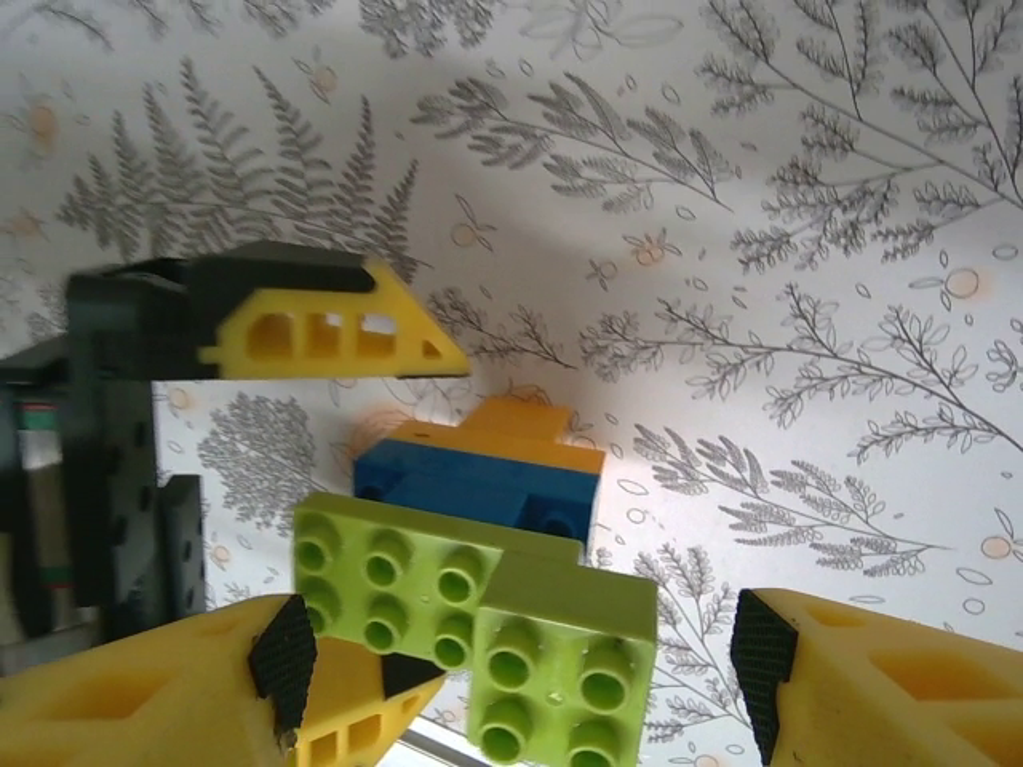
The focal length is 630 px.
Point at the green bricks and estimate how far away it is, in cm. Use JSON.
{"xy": [481, 614], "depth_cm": 11.0}
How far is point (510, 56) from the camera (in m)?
0.204
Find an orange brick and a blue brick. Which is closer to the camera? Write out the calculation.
Orange brick: at (515, 429), depth ≈ 20.2 cm
Blue brick: at (472, 488), depth ≈ 15.6 cm
Compare the depths: 15.6 < 20.2
Closer to the camera: blue brick
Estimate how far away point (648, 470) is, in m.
0.226
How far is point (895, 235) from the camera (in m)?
0.191
